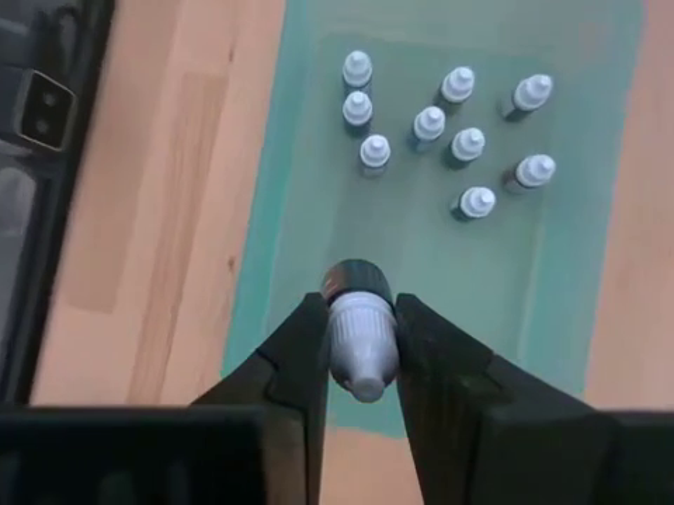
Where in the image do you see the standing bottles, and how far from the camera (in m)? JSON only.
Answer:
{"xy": [428, 124], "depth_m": 0.269}

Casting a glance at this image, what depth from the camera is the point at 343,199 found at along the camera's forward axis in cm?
30.9

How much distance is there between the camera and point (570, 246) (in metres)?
0.305

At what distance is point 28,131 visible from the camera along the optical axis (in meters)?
0.270

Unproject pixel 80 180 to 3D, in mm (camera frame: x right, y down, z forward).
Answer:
(-183, -52, 315)

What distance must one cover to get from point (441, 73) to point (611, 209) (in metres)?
0.143

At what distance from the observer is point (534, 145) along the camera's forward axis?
30.7cm

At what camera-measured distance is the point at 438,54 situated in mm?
311

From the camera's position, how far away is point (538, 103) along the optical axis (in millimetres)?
273

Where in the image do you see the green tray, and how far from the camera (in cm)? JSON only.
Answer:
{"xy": [569, 303], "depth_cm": 30.4}

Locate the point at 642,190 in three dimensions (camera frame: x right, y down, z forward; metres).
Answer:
(0.198, -0.041, 0.306)

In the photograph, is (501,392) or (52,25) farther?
(52,25)

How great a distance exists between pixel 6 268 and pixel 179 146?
880mm

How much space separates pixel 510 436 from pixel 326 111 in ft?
0.937

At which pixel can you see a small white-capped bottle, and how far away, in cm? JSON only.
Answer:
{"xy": [360, 341], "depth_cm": 9.3}

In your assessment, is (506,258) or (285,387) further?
(506,258)

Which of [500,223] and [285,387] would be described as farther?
[500,223]

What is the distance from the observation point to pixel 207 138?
1.029 ft

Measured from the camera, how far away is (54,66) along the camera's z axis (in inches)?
11.20

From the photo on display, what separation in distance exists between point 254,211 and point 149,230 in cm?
7.6
